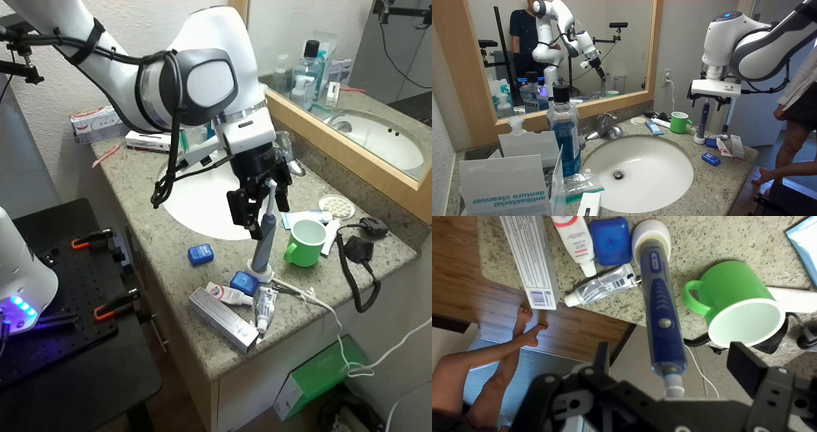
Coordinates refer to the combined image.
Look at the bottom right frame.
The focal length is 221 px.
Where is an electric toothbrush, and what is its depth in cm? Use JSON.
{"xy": [662, 302], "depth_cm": 17.0}
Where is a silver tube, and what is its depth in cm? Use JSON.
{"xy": [603, 286], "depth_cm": 29.8}
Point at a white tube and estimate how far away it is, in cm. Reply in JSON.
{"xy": [576, 242], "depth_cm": 25.5}
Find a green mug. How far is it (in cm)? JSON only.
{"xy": [734, 282], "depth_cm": 24.2}
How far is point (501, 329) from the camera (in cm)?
175.4
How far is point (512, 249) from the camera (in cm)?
24.0
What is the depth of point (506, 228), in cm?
22.3
